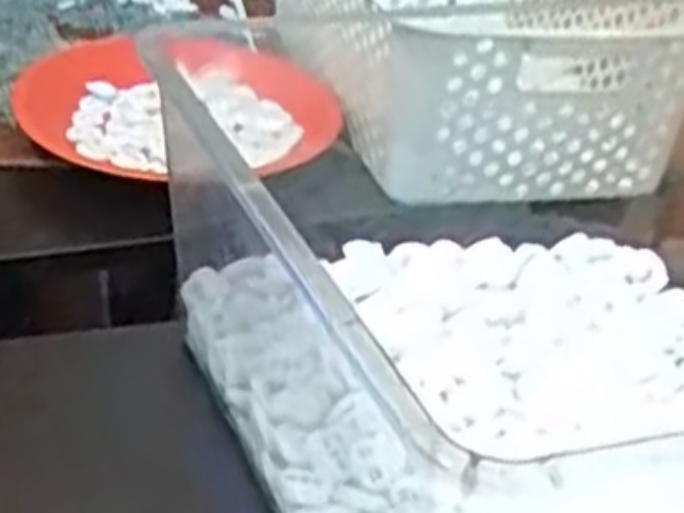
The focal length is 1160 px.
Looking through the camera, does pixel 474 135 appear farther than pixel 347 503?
Yes

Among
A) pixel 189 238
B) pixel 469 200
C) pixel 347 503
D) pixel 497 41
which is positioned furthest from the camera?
pixel 469 200

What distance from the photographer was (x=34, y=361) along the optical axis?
503mm

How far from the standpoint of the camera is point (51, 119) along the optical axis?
741mm

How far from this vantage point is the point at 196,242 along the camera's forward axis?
0.551 m

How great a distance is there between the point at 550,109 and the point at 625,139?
0.187ft

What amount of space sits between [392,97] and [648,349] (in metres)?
0.199

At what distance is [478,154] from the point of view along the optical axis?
66.8 centimetres

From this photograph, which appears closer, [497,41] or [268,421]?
[268,421]

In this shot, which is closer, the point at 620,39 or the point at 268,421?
the point at 268,421

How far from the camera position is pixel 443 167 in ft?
2.178

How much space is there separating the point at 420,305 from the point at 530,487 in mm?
124

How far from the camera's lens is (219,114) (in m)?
0.733

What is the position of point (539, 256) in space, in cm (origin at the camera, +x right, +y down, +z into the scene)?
(9.9, 0.0, 60.4)

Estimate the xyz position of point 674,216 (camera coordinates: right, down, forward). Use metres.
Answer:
(0.213, -0.026, 0.786)

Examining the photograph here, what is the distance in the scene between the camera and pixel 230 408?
469 mm

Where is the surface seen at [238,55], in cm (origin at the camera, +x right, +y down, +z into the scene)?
(-7.2, -14.0, 81.1)

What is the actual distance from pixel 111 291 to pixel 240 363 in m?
0.302

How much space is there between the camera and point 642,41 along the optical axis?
65.6 centimetres

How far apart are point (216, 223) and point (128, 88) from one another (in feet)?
0.784

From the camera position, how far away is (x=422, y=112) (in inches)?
25.17

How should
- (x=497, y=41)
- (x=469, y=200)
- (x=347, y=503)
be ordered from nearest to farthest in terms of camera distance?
(x=347, y=503)
(x=497, y=41)
(x=469, y=200)

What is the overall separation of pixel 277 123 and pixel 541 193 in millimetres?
169
